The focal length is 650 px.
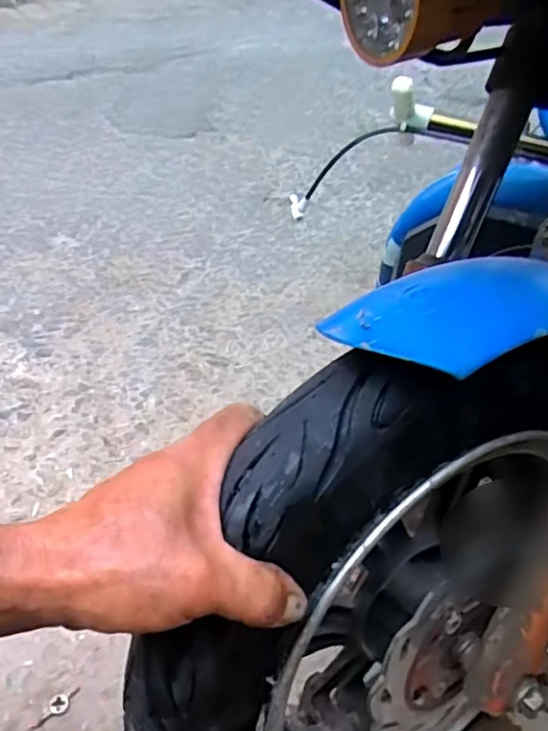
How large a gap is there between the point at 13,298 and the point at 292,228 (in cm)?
71.7

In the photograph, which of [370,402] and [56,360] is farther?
[56,360]

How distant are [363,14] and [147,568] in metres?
0.250

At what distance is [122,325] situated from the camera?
124.6cm

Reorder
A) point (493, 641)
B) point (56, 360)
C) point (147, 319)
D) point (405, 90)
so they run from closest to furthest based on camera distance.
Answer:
1. point (493, 641)
2. point (405, 90)
3. point (56, 360)
4. point (147, 319)

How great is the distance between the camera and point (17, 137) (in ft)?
7.314

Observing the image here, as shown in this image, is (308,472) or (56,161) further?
(56,161)

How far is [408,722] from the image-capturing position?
390 millimetres

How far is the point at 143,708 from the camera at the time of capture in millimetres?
298

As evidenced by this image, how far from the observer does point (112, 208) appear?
171.8cm

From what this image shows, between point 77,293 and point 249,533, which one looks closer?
point 249,533

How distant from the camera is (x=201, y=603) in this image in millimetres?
256

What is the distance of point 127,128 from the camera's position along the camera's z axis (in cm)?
238.3

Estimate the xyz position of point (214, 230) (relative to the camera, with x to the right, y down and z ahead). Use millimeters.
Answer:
(-153, -342, 1645)

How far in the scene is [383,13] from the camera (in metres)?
0.277

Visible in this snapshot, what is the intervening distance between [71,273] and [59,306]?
0.157 metres

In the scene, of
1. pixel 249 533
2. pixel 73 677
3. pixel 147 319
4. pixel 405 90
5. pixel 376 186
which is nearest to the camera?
pixel 249 533

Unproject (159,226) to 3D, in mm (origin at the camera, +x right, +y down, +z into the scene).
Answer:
(-292, -353, 1640)

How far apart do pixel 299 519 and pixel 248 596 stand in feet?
0.134

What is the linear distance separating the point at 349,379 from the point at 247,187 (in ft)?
5.607

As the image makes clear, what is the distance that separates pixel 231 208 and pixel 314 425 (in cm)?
157.9

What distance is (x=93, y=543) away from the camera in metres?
0.256

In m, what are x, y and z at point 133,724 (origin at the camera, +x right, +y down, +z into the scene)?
(-0.068, 0.175, 0.304)
